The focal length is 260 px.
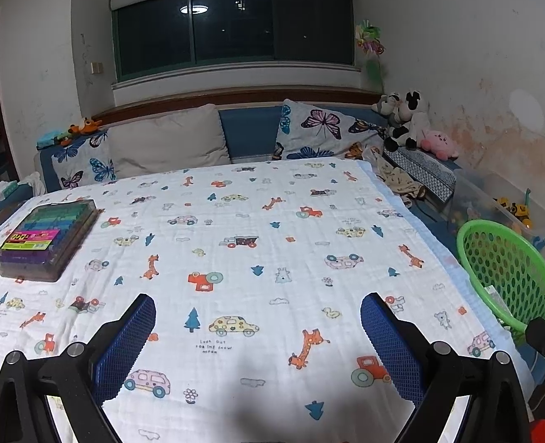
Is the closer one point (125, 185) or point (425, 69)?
point (125, 185)

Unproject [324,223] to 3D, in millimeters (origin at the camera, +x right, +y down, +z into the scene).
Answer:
(85, 3, 411)

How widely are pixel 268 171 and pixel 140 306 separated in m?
0.53

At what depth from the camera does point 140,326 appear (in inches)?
3.49

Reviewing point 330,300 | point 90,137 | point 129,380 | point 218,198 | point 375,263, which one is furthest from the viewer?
point 90,137

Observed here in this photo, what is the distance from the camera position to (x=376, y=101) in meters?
1.56

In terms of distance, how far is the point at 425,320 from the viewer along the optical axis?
242 mm

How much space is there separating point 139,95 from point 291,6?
57.61 inches

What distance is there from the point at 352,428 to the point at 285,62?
215.2 centimetres

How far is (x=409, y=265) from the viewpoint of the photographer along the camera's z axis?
1.053 ft

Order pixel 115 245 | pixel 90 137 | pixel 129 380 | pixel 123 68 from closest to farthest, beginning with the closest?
pixel 129 380, pixel 115 245, pixel 90 137, pixel 123 68

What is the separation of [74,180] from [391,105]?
6.040ft

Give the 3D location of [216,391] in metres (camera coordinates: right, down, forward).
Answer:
(-0.048, 0.151, 0.188)

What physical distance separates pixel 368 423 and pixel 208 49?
7.443ft

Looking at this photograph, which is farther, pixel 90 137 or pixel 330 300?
pixel 90 137

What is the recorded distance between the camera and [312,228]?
0.40 m

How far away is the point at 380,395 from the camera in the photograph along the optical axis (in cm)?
17.7

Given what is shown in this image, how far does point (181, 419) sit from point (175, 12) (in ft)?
7.84

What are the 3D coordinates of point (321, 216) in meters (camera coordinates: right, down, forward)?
(0.083, -0.009, 0.430)

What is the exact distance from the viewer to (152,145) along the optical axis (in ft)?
3.56

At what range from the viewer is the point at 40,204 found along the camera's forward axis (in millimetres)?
509

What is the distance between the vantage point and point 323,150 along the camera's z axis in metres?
1.23

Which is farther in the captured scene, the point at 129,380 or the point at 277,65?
the point at 277,65
